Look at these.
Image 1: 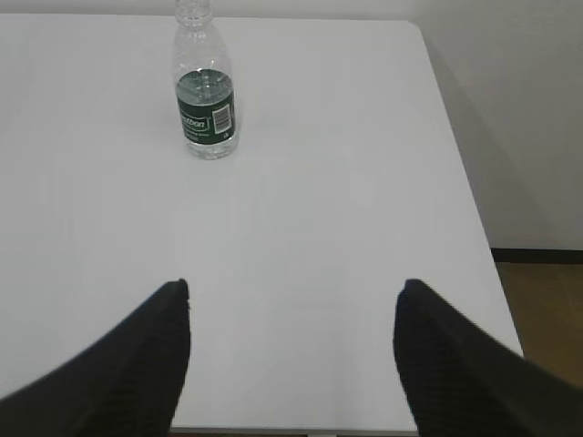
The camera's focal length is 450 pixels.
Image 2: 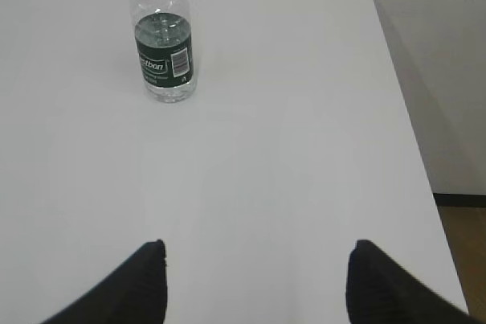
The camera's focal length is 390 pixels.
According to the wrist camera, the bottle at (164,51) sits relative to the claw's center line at 1.8 centimeters up.
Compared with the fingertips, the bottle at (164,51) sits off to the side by 8.7 centimeters to the left.
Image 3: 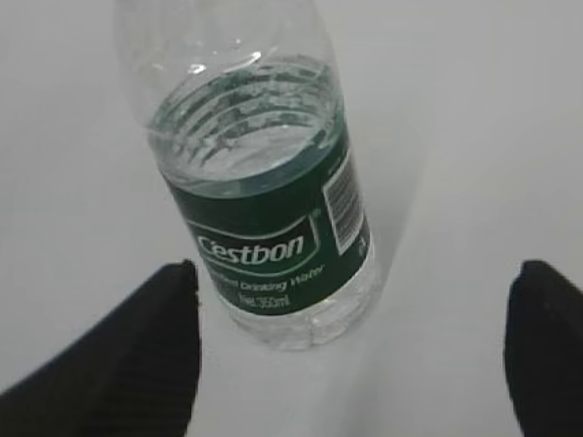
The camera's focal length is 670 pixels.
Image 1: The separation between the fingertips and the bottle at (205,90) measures 35.6 centimeters.
